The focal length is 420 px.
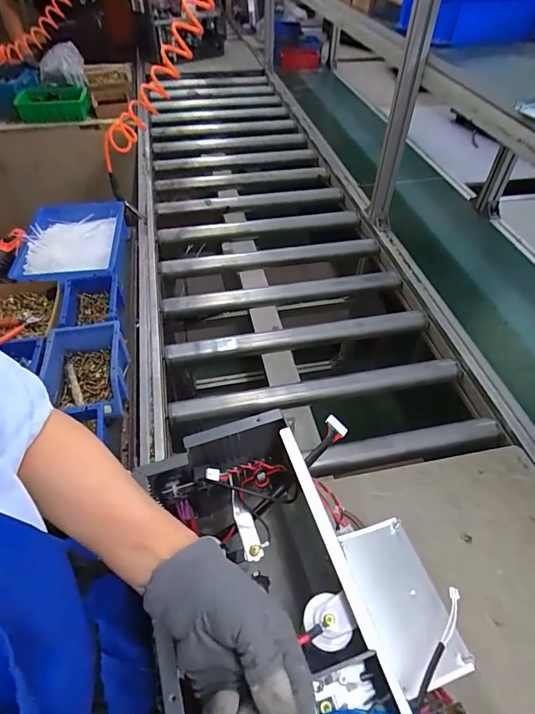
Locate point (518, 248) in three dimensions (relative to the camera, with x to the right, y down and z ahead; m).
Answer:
(0.662, -0.287, 1.093)

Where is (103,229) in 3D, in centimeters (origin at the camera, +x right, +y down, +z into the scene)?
(-40.6, -31.7, 103.5)

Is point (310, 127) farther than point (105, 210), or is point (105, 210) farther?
point (310, 127)

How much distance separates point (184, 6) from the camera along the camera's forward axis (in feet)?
6.41

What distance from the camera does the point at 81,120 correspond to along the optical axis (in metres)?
1.57

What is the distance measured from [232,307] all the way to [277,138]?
2.928 ft

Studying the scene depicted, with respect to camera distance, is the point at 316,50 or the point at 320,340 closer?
the point at 320,340

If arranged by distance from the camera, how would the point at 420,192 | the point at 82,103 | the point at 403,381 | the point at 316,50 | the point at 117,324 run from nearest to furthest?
the point at 117,324 → the point at 403,381 → the point at 420,192 → the point at 82,103 → the point at 316,50

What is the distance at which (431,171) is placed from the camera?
1372 mm

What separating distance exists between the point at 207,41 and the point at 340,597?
262.8 centimetres

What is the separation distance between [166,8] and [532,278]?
86.24 inches

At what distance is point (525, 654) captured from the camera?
520mm

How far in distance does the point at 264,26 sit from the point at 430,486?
2.44 m

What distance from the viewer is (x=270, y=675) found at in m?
0.27

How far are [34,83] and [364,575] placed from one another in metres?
2.09

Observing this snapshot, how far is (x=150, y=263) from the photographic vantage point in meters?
1.05

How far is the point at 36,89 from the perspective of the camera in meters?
1.66

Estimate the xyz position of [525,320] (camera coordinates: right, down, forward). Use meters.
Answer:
(0.727, -0.103, 1.170)

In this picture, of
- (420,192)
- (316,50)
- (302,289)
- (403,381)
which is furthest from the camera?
(316,50)

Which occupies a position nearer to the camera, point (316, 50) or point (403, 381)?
point (403, 381)

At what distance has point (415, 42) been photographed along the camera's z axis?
0.80 m

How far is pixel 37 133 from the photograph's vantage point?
1.60m

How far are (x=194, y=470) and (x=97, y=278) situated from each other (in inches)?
21.18
